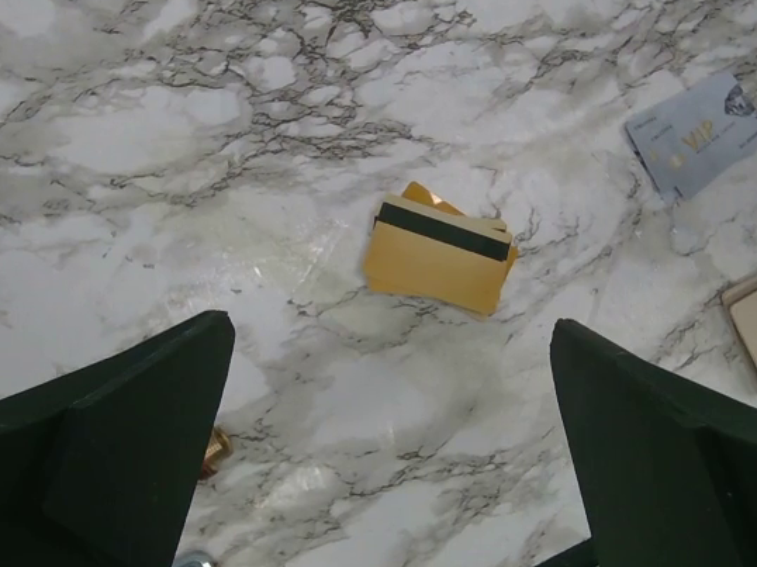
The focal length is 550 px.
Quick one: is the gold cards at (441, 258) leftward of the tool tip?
no
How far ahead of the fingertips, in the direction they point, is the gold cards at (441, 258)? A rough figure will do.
15 centimeters from the fingertips.
